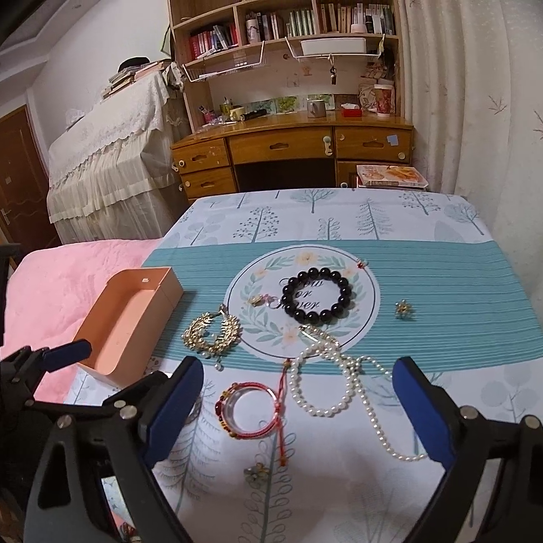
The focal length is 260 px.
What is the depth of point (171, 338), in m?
0.305
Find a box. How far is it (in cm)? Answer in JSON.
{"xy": [124, 325], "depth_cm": 33.0}
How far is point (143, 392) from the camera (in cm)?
12.1
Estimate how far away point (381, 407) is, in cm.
21.8
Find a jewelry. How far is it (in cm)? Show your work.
Pixel: (295, 283)
Endpoints: (282, 289), (350, 301)
Span in the image = sqrt((350 - 282)^2 + (301 - 289)^2) = 69 px
Actual span: about 8.7 cm
Depth = focal length * actual span / span in the image = 260 * 8.7 / 69 = 32.8 cm
